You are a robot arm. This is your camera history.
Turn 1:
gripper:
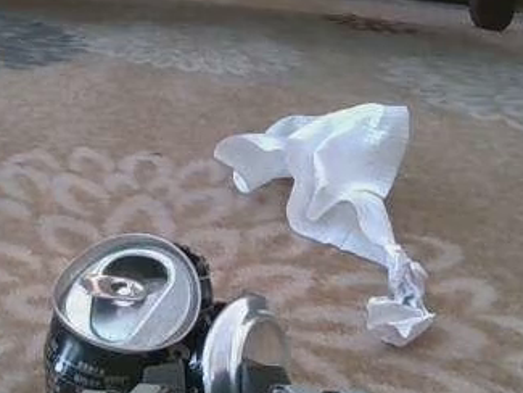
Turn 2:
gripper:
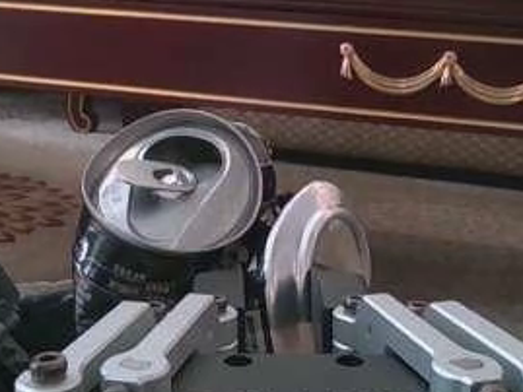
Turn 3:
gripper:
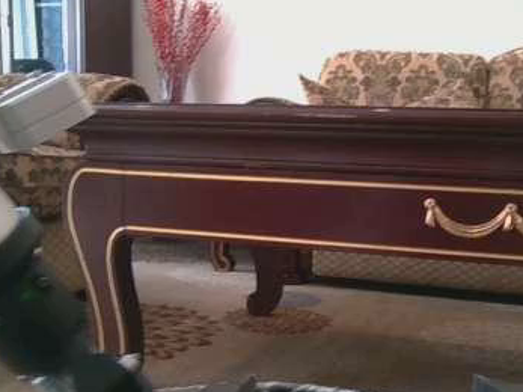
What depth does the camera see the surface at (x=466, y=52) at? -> 2.748 m
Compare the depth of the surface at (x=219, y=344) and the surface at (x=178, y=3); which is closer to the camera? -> the surface at (x=219, y=344)
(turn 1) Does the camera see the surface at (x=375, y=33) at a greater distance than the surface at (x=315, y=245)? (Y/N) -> Y
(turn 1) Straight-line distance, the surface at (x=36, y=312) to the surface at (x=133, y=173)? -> 0.183 m
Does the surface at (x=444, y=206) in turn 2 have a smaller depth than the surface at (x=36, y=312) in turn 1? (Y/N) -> N
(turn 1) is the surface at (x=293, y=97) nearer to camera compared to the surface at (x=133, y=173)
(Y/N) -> N
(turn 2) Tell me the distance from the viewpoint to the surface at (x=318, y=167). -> 2.041 m
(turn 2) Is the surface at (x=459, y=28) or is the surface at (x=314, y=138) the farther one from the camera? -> the surface at (x=314, y=138)
